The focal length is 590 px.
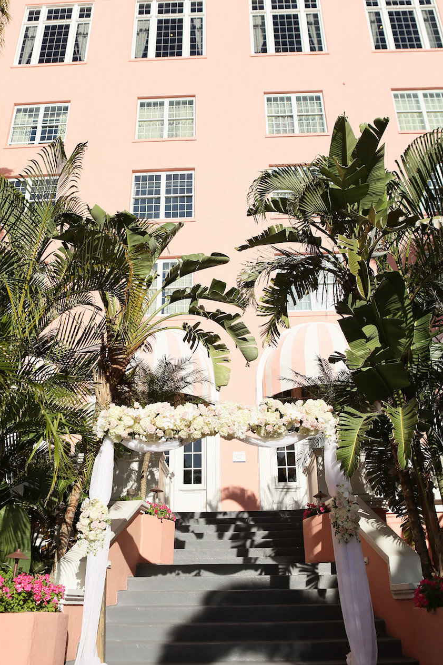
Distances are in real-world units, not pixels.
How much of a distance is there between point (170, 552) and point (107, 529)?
12.3 feet

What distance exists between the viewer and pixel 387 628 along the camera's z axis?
8330 millimetres

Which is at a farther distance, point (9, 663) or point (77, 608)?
point (77, 608)

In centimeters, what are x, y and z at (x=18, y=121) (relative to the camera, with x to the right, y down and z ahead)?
(-695, -722, 1988)

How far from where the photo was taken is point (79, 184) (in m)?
18.7

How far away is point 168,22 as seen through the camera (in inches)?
838

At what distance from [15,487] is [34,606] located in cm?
263

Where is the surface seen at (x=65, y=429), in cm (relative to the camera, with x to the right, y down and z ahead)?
(-209, 130, 790)

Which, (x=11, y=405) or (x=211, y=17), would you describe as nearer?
(x=11, y=405)

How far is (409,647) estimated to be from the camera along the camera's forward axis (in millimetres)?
7713

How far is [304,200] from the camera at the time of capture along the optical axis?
349 inches

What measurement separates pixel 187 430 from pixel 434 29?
19200 millimetres

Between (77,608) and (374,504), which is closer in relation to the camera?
(77,608)

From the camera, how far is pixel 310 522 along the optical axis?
35.1ft

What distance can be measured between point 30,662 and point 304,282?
257 inches

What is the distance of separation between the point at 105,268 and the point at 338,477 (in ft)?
15.7

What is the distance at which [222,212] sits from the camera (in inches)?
709

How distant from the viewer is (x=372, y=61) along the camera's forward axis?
65.8ft

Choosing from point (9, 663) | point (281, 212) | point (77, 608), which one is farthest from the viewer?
point (281, 212)

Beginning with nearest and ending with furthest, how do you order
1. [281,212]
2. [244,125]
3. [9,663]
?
[9,663] < [281,212] < [244,125]

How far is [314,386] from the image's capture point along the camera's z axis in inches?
546

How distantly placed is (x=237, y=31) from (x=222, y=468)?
50.3ft

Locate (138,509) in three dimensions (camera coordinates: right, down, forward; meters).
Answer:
(-1.46, 3.11, 10.46)
